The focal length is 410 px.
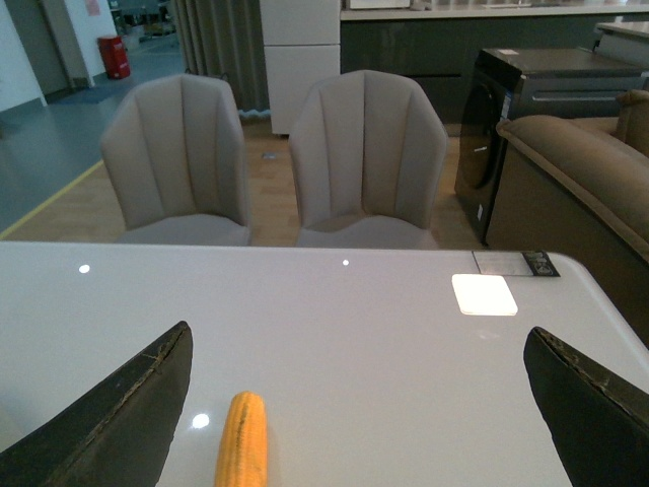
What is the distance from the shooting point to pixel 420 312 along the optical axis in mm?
623

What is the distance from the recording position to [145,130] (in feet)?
4.066

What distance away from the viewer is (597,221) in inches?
45.20

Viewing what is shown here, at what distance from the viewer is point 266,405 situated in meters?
0.477

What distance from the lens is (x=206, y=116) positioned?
48.21 inches

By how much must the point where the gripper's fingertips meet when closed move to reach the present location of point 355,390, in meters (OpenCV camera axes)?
(0.030, 0.155, 0.403)

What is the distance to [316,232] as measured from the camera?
1.363 metres

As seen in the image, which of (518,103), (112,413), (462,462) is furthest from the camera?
(518,103)

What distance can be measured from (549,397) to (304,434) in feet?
1.318

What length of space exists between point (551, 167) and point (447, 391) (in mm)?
1131

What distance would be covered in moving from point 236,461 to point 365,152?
107.4 centimetres

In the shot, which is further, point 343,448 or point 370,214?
point 370,214

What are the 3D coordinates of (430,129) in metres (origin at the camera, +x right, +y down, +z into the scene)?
(0.308, -0.347, 1.173)

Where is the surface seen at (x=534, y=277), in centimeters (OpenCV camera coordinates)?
(36.2, 5.0, 69.3)

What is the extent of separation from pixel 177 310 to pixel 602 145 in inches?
50.64

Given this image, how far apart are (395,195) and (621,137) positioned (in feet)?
2.830

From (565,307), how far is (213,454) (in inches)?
21.73

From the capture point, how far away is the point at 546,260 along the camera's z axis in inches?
28.55

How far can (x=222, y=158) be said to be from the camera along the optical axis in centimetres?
127.7

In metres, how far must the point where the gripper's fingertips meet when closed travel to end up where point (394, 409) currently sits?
0.423

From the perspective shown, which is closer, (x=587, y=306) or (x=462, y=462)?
(x=462, y=462)

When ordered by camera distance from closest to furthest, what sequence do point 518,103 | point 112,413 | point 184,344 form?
point 112,413 → point 184,344 → point 518,103

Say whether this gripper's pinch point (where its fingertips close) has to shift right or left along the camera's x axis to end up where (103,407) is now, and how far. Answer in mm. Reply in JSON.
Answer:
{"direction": "left", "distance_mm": 46}

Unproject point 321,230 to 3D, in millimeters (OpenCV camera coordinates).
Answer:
(-10, -59, 1368)

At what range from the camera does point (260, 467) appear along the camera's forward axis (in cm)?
36.9

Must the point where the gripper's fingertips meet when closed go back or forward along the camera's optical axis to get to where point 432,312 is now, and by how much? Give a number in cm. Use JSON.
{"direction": "forward", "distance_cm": 52.3}

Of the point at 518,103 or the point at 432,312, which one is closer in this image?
the point at 432,312
